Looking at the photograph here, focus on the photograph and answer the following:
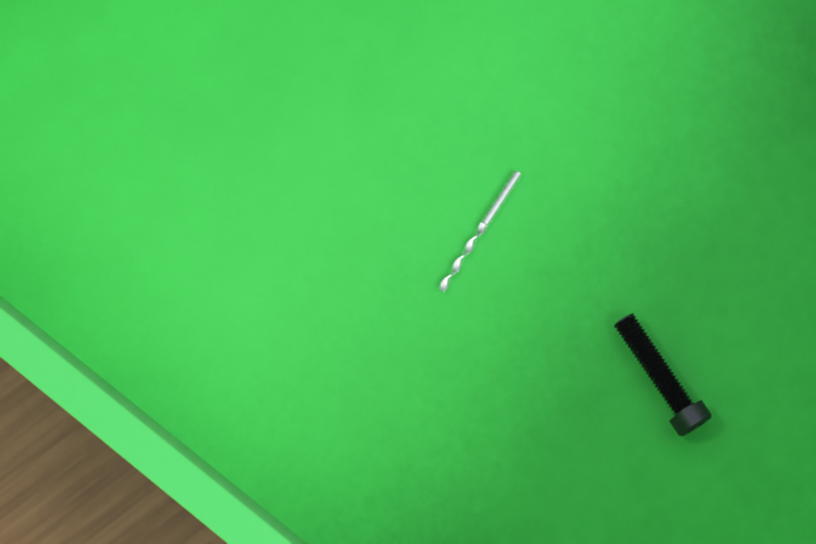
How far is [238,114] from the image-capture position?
1.515ft

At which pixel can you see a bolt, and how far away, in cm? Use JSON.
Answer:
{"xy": [663, 377], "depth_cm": 41.8}

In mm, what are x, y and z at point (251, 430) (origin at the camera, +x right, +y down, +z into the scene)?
(-51, 52, 429)

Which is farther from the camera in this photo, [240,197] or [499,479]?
[240,197]

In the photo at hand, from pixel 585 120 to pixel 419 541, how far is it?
6.07 inches

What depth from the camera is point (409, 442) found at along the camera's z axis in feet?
1.396

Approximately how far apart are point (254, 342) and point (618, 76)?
0.512 ft

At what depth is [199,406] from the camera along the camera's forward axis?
43.2 cm

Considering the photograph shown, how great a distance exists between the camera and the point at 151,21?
47.4 centimetres

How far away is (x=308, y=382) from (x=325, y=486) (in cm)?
3.5

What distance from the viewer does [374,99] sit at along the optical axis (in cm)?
46.1

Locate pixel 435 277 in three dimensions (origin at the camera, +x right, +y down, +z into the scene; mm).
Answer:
(9, 2, 441)

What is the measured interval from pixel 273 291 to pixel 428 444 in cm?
7.4

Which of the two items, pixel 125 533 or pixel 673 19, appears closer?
pixel 125 533

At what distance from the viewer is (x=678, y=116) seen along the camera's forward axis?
453 mm

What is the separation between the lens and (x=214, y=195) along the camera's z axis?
454 mm

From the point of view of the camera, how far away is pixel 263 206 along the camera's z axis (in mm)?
451
